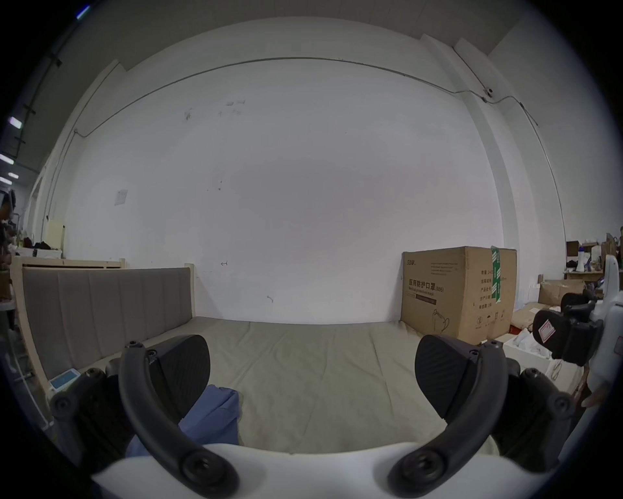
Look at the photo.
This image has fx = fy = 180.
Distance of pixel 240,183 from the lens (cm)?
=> around 122.8 cm
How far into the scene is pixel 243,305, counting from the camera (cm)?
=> around 117.3 cm
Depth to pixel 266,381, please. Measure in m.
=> around 0.514 m
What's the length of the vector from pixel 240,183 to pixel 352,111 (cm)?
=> around 115.1 cm
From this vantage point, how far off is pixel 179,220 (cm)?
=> around 119.2 cm
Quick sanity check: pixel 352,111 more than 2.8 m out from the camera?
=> no
